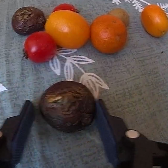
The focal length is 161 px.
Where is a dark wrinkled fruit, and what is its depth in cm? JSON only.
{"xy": [67, 105], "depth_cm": 10.8}
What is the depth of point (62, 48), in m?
0.166
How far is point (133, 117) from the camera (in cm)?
12.2
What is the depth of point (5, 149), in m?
0.070
